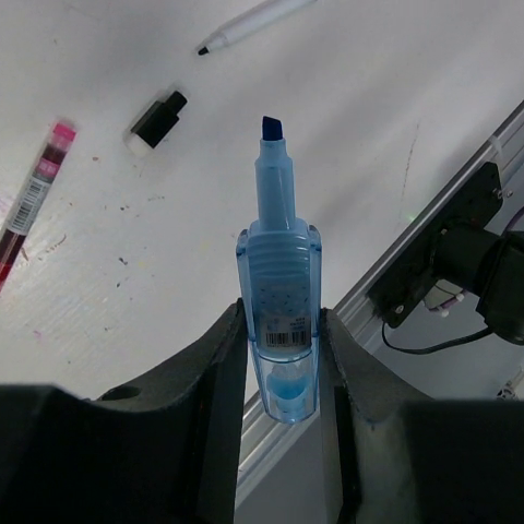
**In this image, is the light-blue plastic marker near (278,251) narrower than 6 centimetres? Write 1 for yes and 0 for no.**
1

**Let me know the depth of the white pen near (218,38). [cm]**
24.0 centimetres.

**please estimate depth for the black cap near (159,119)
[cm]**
23.0 centimetres.

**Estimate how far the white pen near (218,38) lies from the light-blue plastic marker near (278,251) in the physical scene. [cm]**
17.0 centimetres.

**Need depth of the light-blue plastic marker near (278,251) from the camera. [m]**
0.131 metres.

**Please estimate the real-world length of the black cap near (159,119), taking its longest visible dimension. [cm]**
3.3 centimetres.

